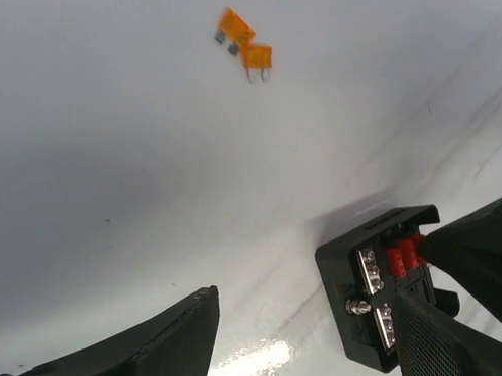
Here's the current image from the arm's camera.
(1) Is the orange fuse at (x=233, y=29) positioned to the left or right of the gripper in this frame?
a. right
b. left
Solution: b
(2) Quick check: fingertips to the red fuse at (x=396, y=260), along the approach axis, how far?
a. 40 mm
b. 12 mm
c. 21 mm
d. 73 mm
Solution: d
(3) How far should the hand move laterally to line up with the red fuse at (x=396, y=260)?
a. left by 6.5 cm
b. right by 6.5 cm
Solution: b
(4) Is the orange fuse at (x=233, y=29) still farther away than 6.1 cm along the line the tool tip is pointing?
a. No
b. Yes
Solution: b
